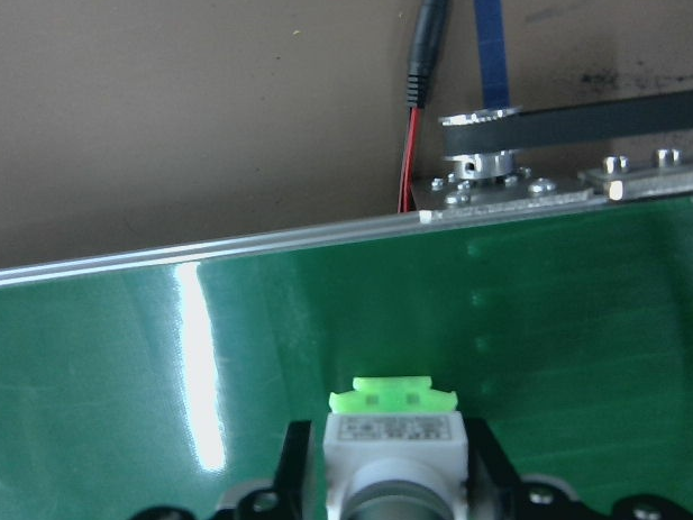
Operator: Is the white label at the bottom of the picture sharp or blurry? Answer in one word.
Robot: Blurry
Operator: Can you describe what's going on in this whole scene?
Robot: The camera looks down on a shiny green surface bordered by a metal rail, with a small mechanical assembly and some wiring on a brownish surface beyond it. At the bottom, a white device with a bright green piece on top sits between dark gripper-like parts. A bright streak of light reflects off the green surface on the left.
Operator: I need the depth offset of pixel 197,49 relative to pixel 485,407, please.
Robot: Estimated 4.3cm.
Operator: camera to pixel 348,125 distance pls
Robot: It's about 20.9cm away.
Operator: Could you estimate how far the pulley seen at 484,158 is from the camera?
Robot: Looks like 17.0cm.
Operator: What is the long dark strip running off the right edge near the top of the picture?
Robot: It is a black drive belt.
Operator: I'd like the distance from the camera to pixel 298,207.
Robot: Maybe 21.9cm.
